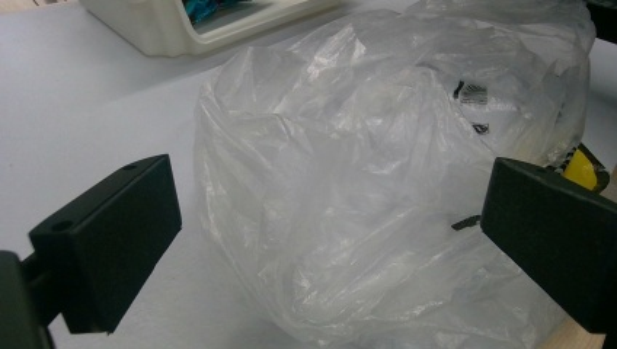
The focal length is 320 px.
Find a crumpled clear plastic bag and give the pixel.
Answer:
(364, 159)

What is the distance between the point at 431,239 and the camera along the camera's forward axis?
0.593 ft

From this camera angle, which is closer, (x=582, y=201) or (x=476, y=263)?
(x=582, y=201)

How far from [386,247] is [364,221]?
0.063 ft

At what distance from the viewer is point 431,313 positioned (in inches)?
6.02

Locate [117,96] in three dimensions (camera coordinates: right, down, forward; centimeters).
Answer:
(-15.0, -6.1, 24.6)

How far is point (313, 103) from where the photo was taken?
246 mm

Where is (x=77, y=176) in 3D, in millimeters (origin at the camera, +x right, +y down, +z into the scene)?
(-142, 1, 193)

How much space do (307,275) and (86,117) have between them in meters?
0.20

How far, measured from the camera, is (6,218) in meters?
0.17

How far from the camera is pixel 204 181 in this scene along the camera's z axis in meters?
0.19

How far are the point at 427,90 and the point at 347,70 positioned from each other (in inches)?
2.78

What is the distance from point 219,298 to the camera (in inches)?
6.05

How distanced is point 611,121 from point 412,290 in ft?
0.90

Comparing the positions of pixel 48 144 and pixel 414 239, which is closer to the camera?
pixel 414 239

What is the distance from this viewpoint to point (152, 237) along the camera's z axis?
78mm

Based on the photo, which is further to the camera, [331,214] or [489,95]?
[489,95]

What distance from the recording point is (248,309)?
0.15 meters
